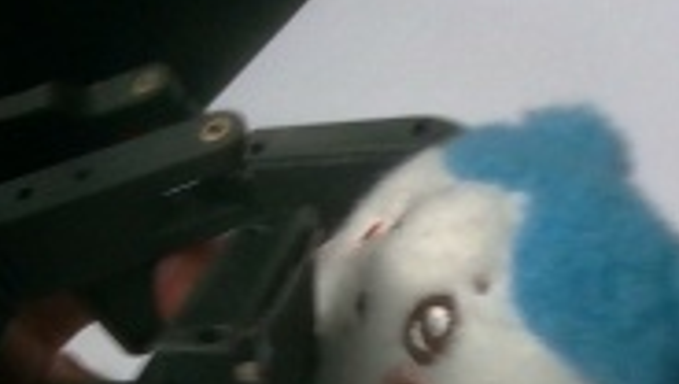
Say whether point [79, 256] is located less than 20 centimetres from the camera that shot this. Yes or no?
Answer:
yes
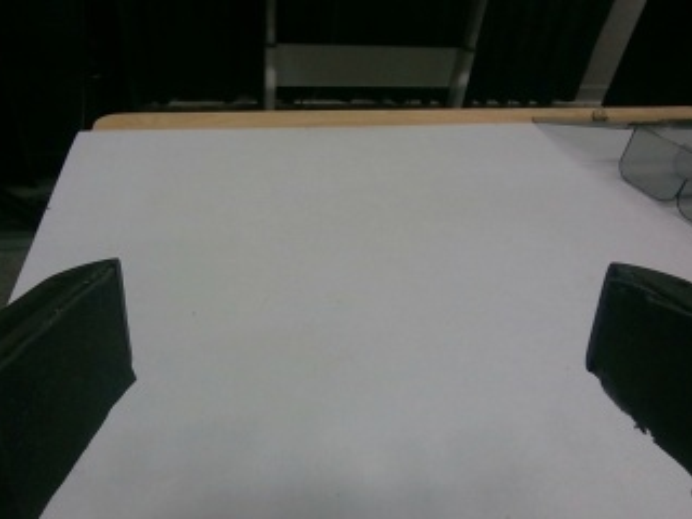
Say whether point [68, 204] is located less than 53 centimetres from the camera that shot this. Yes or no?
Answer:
yes
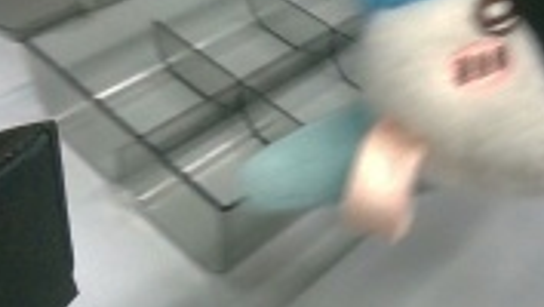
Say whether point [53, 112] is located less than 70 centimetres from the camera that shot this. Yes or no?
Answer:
yes
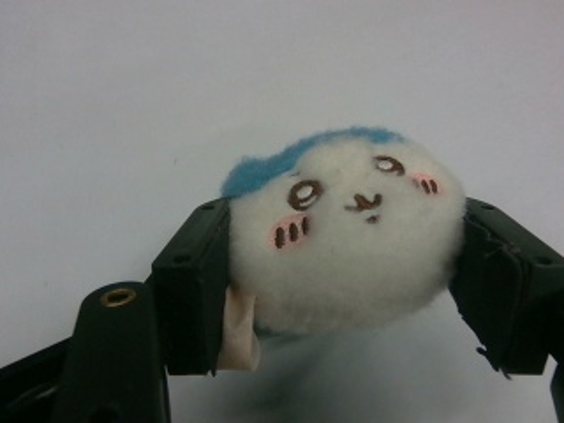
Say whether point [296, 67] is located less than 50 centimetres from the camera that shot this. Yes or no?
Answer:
yes
